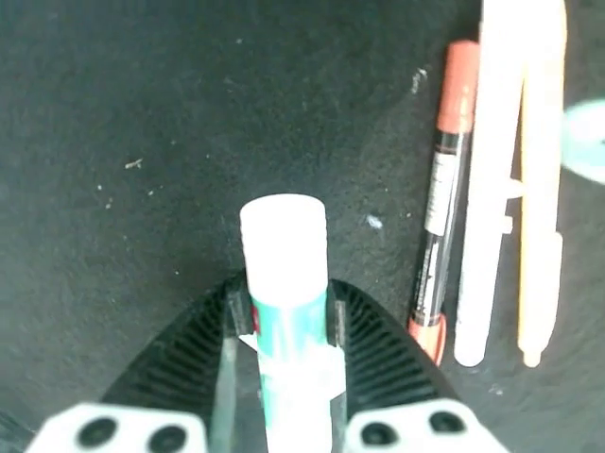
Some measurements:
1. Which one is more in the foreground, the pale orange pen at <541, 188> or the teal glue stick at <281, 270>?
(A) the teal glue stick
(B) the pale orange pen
(A) the teal glue stick
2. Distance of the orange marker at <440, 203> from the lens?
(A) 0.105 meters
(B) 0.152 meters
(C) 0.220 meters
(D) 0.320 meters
(B) 0.152 meters
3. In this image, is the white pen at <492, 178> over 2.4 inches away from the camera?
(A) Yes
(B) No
(A) Yes
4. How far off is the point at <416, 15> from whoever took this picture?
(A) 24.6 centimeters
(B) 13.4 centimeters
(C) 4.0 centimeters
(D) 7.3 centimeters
(B) 13.4 centimeters
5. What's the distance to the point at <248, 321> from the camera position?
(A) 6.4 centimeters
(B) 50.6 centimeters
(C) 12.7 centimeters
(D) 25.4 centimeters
(C) 12.7 centimeters
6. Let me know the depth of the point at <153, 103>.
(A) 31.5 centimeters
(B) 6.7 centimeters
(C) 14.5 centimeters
(C) 14.5 centimeters
